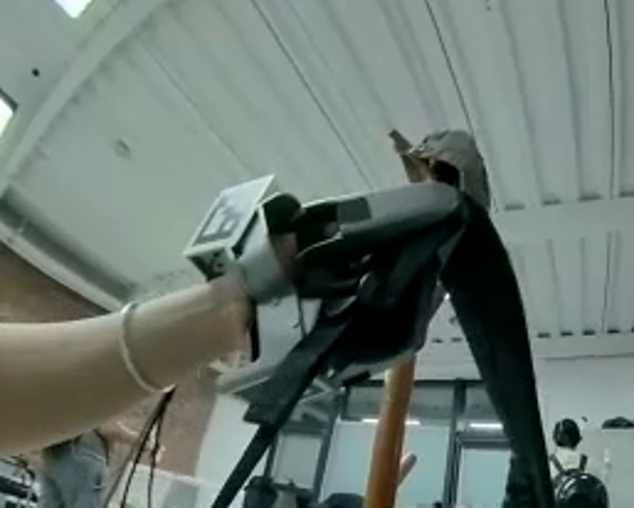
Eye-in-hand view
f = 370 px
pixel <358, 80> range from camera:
6 ft
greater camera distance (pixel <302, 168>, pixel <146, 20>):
pixel <302, 168>
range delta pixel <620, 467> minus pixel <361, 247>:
5 ft
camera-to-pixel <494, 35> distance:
5 ft
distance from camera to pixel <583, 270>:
8 ft
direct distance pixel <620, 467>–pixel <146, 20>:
14 ft
